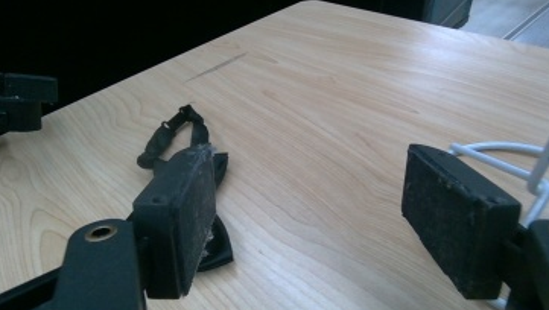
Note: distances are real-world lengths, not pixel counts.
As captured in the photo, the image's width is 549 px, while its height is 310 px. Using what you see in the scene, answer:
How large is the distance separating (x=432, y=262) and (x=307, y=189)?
92 mm

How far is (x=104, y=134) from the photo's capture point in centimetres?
32.3

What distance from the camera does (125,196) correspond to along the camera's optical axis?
25.6 cm

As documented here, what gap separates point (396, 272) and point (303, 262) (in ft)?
0.173

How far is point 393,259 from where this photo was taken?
7.46 inches

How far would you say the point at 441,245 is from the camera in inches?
3.16

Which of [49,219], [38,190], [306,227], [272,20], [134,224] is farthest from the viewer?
[272,20]

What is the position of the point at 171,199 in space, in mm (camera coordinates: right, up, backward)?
(-22, -9, -70)

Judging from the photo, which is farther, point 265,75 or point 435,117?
point 265,75

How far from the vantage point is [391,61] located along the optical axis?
1.168ft

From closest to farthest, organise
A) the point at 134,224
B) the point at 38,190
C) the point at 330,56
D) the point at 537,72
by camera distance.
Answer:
the point at 134,224, the point at 38,190, the point at 537,72, the point at 330,56

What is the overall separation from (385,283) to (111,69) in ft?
3.102

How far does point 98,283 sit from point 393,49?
0.388 metres

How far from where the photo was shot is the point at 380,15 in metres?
0.458

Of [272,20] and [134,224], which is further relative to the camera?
[272,20]

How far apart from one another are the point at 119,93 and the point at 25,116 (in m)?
0.148

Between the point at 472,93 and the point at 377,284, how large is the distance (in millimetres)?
211

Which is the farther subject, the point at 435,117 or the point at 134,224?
the point at 435,117

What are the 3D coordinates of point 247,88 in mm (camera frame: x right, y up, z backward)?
(-29, 71, -352)

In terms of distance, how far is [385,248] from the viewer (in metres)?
0.195

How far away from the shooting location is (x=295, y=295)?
0.182 meters

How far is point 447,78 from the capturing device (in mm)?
318

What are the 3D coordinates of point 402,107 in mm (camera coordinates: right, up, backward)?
(115, 43, -293)
